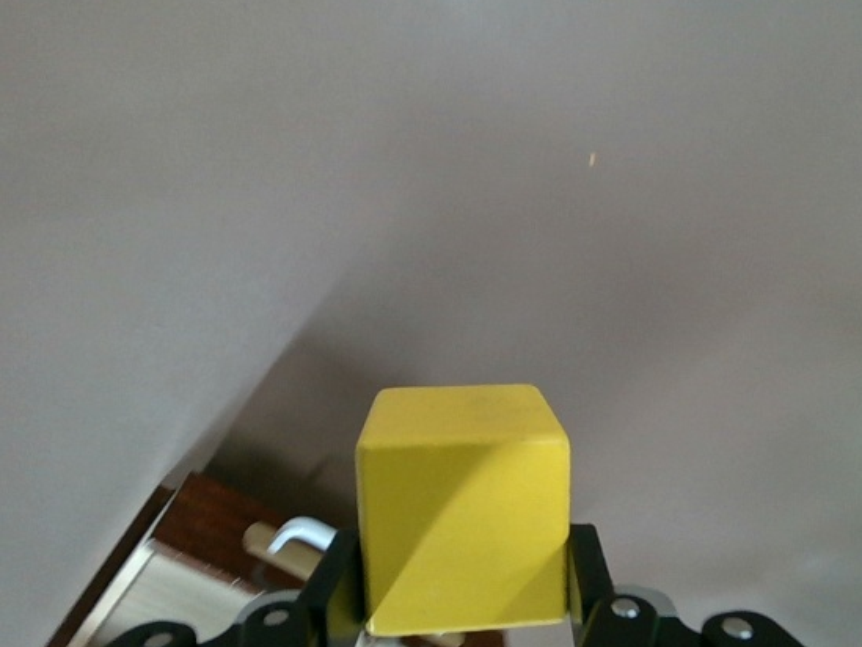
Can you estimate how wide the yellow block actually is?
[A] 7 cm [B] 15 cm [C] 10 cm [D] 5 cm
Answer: [D]
